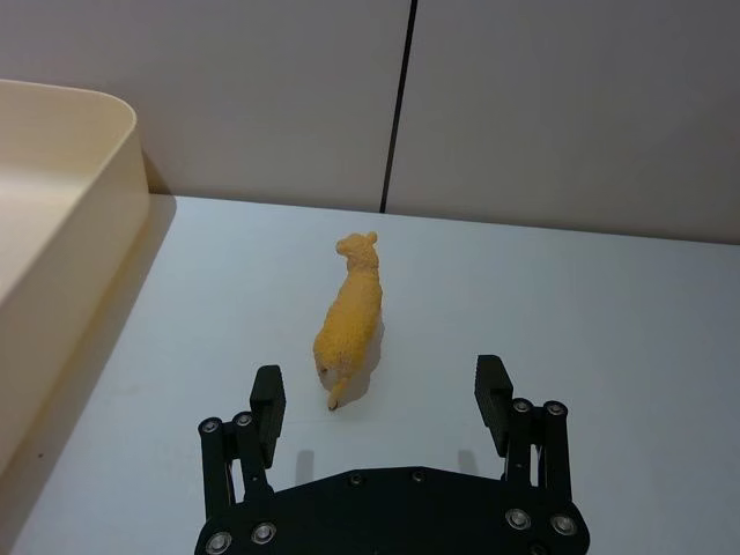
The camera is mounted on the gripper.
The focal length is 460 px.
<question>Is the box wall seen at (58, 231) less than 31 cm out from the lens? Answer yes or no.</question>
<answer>Yes</answer>
